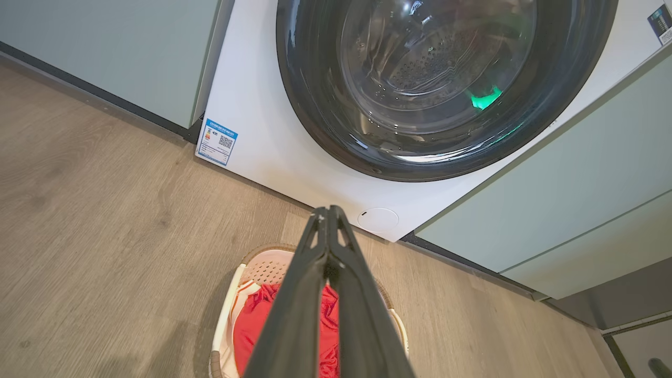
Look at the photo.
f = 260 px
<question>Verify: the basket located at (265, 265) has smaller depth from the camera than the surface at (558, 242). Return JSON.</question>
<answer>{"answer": true}</answer>
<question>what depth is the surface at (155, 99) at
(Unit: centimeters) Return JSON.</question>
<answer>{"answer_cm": 51.7}</answer>
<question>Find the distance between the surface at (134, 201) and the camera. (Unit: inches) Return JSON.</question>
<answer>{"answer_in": 19.7}</answer>
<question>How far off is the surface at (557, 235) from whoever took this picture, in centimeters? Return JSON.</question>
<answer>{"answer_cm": 75.2}</answer>
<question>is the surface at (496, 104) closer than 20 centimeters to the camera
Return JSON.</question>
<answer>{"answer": false}</answer>
